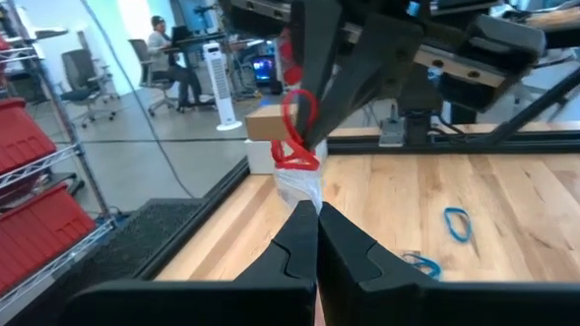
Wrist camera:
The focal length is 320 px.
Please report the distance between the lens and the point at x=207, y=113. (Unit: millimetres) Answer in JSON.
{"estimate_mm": 4345}
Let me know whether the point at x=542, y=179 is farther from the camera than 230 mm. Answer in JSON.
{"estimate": true}
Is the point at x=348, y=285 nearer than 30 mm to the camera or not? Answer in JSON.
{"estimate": false}
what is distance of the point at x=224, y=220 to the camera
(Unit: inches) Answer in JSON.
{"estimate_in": 22.7}
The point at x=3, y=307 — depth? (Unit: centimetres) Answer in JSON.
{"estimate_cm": 94.2}
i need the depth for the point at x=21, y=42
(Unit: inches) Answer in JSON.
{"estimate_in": 38.9}
